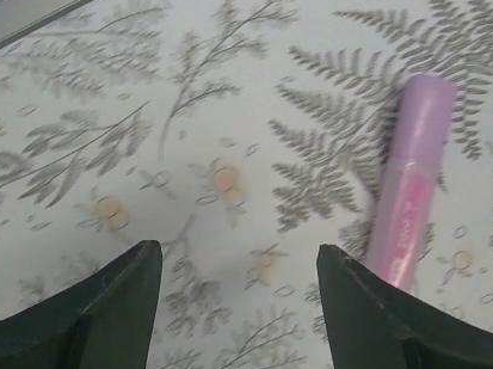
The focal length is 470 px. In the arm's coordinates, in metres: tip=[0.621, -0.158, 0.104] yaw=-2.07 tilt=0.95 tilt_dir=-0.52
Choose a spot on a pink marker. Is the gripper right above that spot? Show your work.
Pink marker: at (410, 186)
Where the gripper would land: (235, 245)
Error right in the image ≈ 0.079 m
Error up in the image ≈ 0.027 m
Image right, in the arm's axes = (cos(yaw), sin(yaw)) = (cos(-2.07), sin(-2.07)) = (-0.479, -0.878)
Image up, in the arm's axes = (-sin(yaw), cos(yaw)) = (0.878, -0.479)
Move = error right · image right + error up · image up = 0.079 · (-0.479, -0.878) + 0.027 · (0.878, -0.479) = (-0.014, -0.082) m
New position = tip + move = (0.621, -0.158) + (-0.014, -0.082) = (0.607, -0.240) m
Length of the move = √((-0.014)² + (-0.082)²) = 0.083 m
Lined up (within 0.02 m)? 0.083 ≥ 0.02, so no
